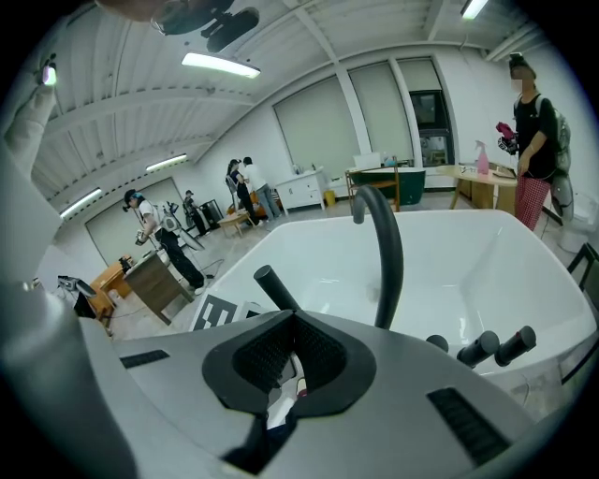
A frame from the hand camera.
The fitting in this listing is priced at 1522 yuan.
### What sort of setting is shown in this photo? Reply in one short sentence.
It is a large white indoor room with furniture spread around and several people in it.

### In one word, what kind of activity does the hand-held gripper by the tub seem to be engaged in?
Grasping

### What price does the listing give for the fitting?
1522 yuan

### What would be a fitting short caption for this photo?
Gripper beside a white tub

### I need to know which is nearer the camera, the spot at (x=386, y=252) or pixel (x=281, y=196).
spot at (x=386, y=252)

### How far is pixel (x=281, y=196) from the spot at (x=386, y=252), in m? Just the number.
3.04

